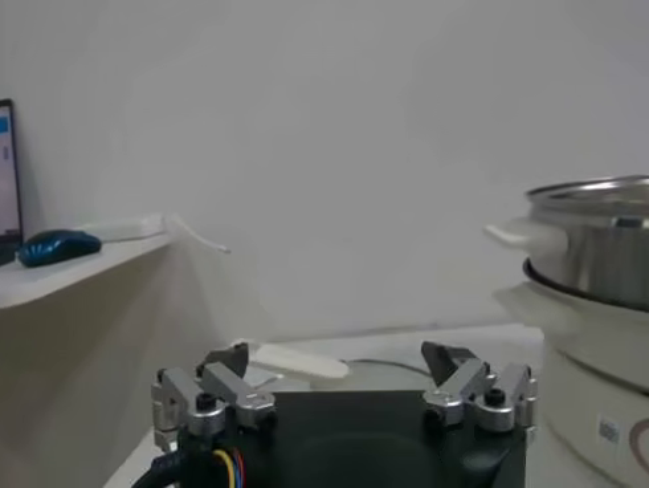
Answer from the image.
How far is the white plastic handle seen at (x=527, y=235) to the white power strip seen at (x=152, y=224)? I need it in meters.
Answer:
Best guess: 0.514 m.
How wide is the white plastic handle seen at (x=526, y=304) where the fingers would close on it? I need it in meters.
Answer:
About 0.029 m across.
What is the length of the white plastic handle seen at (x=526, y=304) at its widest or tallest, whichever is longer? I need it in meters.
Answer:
It's about 0.071 m long.
